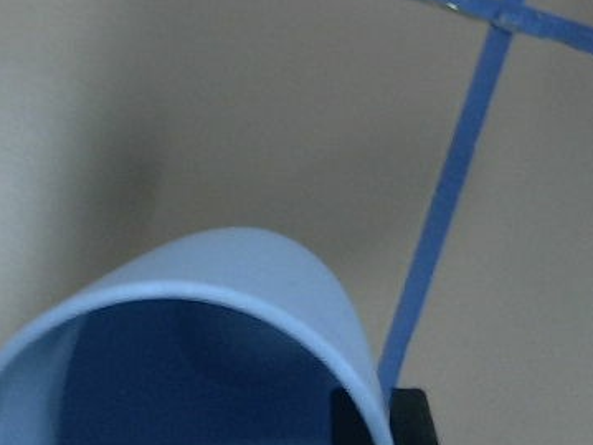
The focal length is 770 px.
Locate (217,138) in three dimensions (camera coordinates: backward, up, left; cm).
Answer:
(-28.1, 3.1, 2.9)

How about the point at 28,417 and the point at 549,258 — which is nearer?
the point at 28,417

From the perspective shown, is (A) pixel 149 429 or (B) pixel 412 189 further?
(B) pixel 412 189

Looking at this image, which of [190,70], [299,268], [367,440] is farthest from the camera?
[190,70]

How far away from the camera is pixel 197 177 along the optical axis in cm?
28.3

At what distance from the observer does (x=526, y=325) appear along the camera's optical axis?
30.4 cm

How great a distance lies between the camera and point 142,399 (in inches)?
8.52

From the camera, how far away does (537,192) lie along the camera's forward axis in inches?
11.61

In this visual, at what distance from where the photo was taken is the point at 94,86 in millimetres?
274

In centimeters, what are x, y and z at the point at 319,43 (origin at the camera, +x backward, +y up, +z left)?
(-27.8, 6.6, -0.8)

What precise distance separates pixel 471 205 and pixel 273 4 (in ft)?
0.351

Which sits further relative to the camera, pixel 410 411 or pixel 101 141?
pixel 101 141

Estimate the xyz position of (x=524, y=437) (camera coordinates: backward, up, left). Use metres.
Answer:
(-0.312, -0.086, -0.091)

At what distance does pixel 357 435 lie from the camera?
0.140m

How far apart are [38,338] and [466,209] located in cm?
18.6

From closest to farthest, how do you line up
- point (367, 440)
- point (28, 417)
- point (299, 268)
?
1. point (367, 440)
2. point (28, 417)
3. point (299, 268)

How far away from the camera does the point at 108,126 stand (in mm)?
277

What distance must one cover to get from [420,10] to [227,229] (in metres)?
0.108

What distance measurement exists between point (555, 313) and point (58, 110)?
8.05 inches

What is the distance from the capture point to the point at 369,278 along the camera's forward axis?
295 millimetres

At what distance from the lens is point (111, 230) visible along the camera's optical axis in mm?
284

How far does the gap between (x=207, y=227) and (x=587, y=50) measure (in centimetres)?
15.9

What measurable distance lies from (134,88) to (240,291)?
5.99 inches
